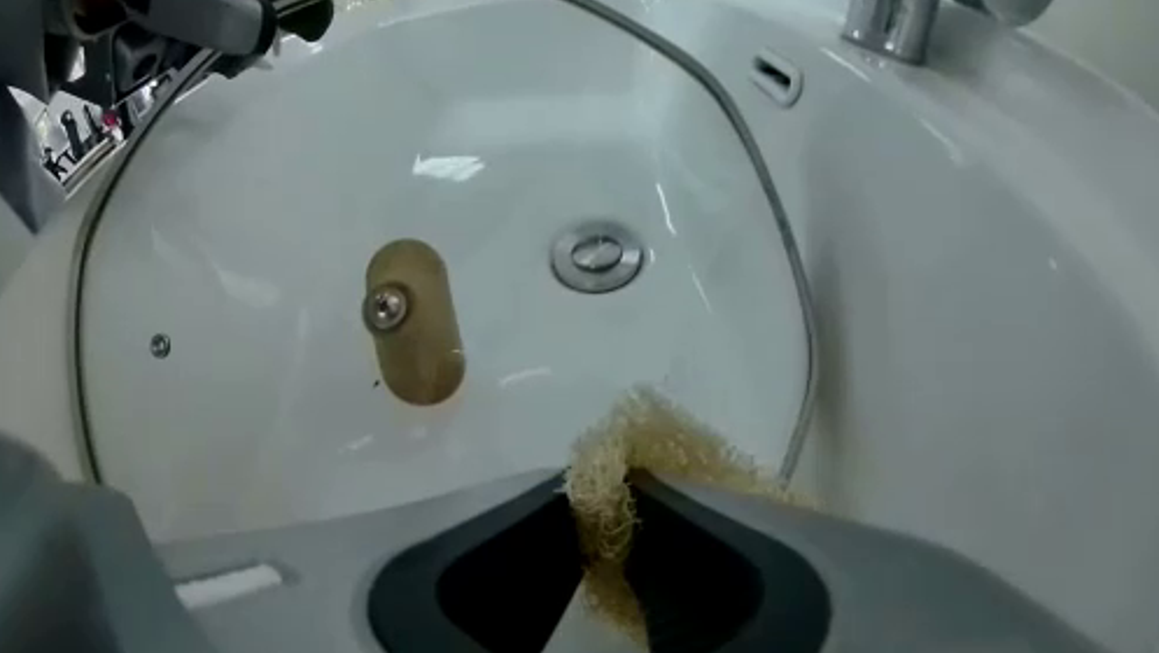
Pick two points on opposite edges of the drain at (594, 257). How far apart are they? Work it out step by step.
Real size ≈ 6.2 cm
Endpoints: (551, 257), (642, 257)
Apparent size = 642 - 551 = 91 px
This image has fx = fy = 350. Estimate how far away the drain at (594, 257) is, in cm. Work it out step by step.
Depth = focal length × real size / apparent size = 350 × 6.2 / 91 = 23.8 cm
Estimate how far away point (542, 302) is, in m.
0.218
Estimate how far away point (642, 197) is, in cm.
27.7
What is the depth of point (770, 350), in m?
0.151
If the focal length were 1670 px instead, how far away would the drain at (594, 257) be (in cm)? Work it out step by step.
Depth = focal length × real size / apparent size = 1670 × 6.2 / 91 = 113.8 cm
